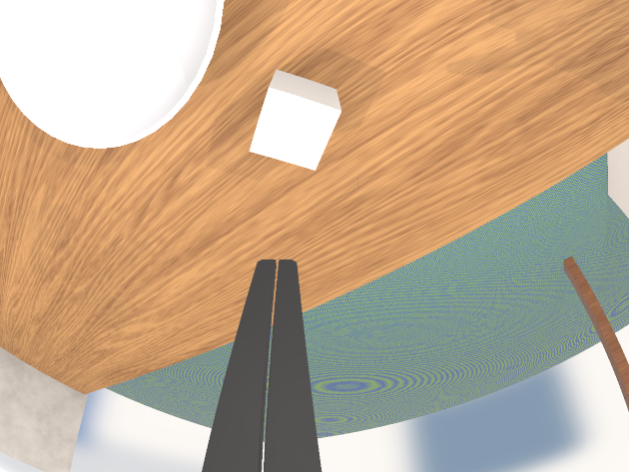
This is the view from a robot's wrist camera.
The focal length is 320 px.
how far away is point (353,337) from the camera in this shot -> 212.0 centimetres
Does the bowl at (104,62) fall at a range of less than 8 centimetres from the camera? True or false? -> false
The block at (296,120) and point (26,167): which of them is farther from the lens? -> point (26,167)
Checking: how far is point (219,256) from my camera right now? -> 26.7 centimetres
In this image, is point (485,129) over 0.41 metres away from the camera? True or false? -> false
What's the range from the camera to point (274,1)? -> 13.6 centimetres
